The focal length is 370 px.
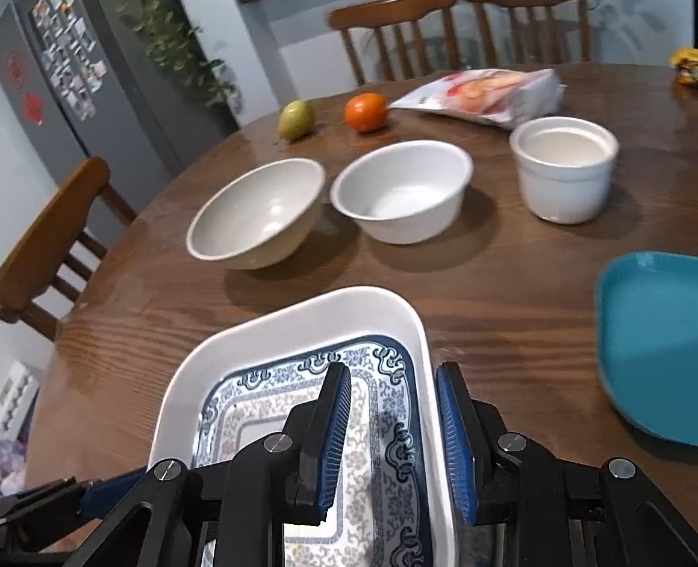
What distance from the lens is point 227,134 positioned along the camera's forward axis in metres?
1.47

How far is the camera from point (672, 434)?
0.425 ft

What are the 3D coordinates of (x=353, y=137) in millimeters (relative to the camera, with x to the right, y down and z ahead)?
(4, -203, 488)

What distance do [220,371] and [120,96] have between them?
1268mm

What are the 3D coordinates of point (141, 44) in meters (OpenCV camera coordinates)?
(-0.773, -0.831, 0.969)

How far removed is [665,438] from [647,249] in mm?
154

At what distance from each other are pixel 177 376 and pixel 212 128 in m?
1.47

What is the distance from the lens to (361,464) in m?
0.12

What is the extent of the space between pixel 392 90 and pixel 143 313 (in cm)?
52.4

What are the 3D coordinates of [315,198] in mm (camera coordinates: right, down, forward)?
(-27, -67, 289)

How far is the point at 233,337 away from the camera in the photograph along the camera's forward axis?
183 millimetres

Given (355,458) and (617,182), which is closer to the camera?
(355,458)

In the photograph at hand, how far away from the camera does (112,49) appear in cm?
87.4

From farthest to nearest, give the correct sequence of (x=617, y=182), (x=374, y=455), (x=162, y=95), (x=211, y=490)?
(x=162, y=95) → (x=617, y=182) → (x=374, y=455) → (x=211, y=490)

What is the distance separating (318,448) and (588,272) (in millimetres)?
230

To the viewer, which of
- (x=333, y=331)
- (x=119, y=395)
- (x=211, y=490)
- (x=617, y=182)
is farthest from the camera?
(x=119, y=395)

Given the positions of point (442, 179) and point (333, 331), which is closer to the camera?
point (333, 331)

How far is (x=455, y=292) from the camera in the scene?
0.831 feet

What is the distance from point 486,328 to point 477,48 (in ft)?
4.38

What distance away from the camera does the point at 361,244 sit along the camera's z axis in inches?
12.70

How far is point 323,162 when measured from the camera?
0.46m

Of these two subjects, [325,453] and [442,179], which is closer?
[325,453]

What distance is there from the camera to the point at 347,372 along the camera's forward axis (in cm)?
11.6
